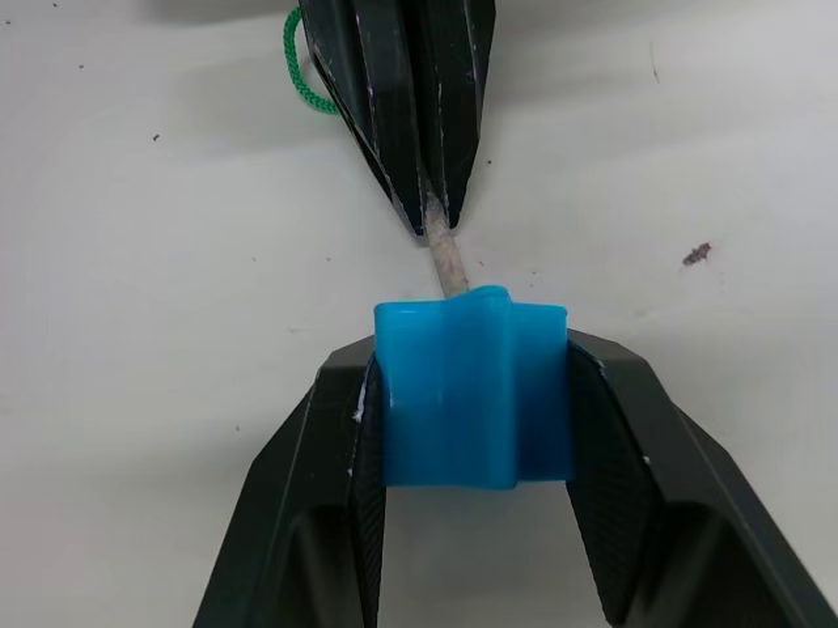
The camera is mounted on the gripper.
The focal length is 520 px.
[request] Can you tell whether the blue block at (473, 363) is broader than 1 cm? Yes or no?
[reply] Yes
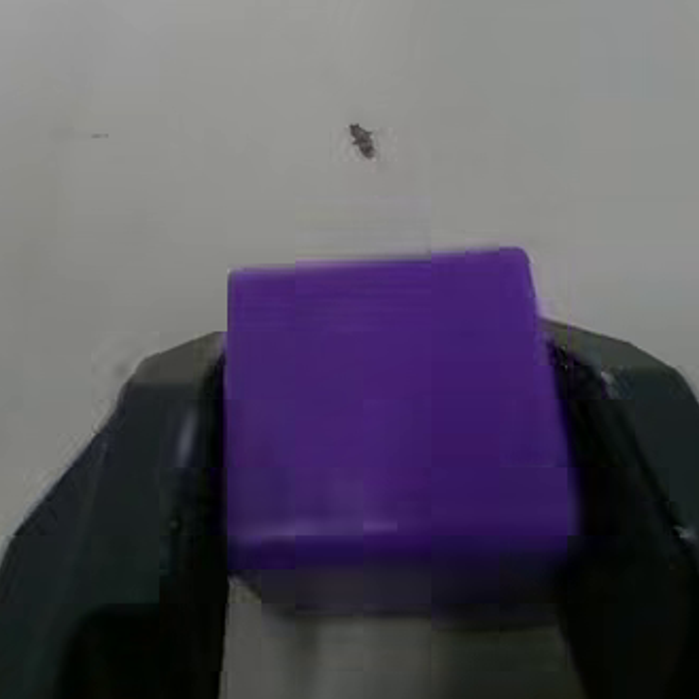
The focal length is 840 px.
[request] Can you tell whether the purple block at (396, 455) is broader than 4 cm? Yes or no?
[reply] No
